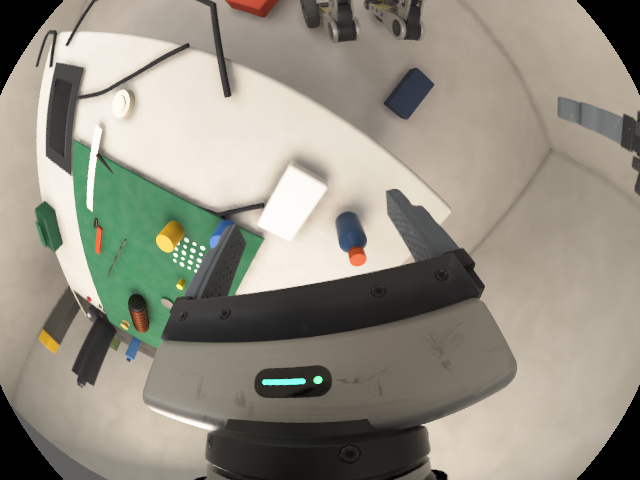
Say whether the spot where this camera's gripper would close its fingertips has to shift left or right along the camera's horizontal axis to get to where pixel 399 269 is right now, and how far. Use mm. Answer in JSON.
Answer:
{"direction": "right", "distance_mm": 32}

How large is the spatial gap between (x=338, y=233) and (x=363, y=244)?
2.39 inches

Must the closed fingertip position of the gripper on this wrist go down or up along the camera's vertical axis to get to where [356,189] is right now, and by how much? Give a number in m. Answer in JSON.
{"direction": "up", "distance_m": 0.096}

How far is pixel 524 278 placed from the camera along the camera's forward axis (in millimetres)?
1028

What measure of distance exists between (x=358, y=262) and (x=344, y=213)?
0.444 ft

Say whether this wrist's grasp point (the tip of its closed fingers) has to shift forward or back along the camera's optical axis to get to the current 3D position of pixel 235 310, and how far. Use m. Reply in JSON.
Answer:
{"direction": "back", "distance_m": 0.087}

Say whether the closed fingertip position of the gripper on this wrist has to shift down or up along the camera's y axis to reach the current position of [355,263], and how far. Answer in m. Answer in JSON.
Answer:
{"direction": "down", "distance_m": 0.060}

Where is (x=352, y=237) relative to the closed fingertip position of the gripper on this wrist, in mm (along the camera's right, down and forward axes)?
(70, 11, 261)

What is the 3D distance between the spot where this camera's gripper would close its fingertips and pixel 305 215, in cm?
29.5

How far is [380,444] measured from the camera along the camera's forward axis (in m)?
0.025

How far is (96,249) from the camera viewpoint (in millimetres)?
477

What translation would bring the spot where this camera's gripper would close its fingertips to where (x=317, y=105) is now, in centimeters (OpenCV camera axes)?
(0.1, -24.2, 19.8)

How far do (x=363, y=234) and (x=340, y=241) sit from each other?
0.049 m

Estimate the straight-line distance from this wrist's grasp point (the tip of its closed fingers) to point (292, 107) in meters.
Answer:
0.312

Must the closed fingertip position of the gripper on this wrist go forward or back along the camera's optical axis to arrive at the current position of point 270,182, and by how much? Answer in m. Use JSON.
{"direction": "forward", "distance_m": 0.286}

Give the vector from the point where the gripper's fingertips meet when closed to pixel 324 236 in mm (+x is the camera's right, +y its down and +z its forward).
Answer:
(17, 7, 374)

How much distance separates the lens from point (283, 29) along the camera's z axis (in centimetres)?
67.7

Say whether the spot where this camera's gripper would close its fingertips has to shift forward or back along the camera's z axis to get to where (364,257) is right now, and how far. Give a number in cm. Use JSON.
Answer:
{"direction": "forward", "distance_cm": 23.4}

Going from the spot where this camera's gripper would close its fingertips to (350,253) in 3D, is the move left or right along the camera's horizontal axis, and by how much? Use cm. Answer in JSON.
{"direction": "right", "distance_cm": 6.3}

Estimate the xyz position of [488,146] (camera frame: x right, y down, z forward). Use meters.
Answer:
(1.172, -0.650, 1.041)
